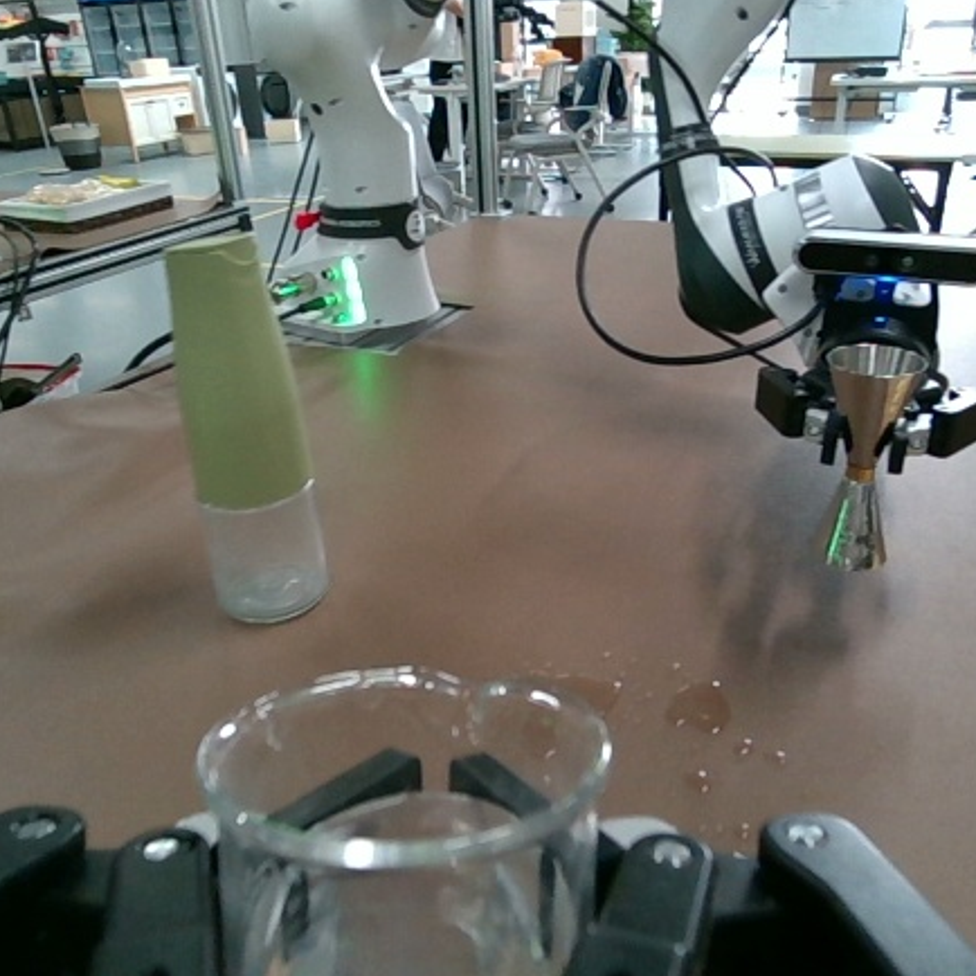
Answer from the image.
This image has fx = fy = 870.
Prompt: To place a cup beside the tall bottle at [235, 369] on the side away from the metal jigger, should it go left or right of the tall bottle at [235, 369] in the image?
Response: left

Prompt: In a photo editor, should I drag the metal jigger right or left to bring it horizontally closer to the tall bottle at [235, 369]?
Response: left

